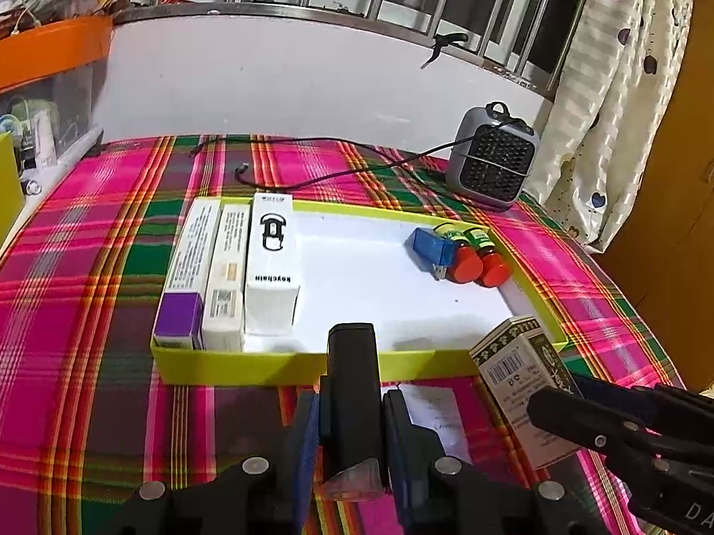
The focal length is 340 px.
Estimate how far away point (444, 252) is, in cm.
26.9
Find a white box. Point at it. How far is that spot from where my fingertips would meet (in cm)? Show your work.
Where the fingertips would meet: pixel (350, 398), depth ≈ 13.1 cm
White box: pixel (272, 259), depth ≈ 19.5 cm
Ahead = object depth - fingertip depth = 19.5 - 13.1 = 6.4 cm
Right of the fingertips ≈ -4.5 cm
Down from the fingertips ≈ -6.4 cm
Distance = √(ahead² + right² + down²) = √(6.4² + (-4.5)² + (-6.4)²) = 10.1 cm
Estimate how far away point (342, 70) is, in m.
0.561
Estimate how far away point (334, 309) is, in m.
0.237
